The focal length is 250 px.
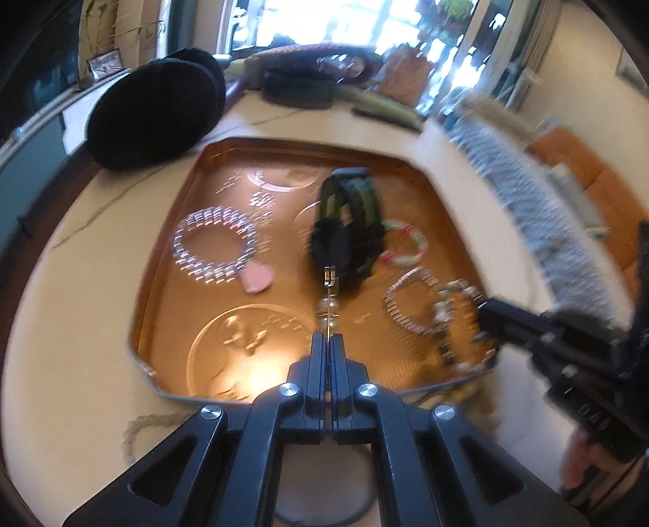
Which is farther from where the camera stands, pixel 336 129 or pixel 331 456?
pixel 336 129

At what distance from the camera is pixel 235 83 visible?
329 mm

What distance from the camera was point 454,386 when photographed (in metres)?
0.135

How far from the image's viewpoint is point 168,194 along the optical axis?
0.184 m

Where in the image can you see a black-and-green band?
(349,227)

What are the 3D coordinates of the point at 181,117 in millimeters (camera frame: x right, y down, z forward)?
(-138, -151, 174)

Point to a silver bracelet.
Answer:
(406, 300)

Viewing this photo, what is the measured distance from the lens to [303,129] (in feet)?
1.005

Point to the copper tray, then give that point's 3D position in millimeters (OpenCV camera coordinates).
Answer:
(284,316), at (-25, 25, 147)

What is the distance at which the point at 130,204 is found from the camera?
0.552 ft

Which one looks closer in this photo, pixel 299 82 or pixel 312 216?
pixel 312 216

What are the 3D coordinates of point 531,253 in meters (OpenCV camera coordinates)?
(0.313, -0.031, 0.283)

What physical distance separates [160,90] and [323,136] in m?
0.221

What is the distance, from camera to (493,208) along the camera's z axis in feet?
1.053

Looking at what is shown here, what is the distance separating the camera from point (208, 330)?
13.0 cm

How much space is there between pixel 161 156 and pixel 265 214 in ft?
0.486

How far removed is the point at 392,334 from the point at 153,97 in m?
0.272

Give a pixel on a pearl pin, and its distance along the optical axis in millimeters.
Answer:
(329, 308), 144 millimeters

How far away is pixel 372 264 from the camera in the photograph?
15.3 centimetres

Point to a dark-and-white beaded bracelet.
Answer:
(454, 320)

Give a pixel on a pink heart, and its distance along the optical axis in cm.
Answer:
[257,277], 15.2 cm

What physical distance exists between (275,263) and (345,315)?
59 millimetres

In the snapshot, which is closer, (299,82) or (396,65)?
(299,82)
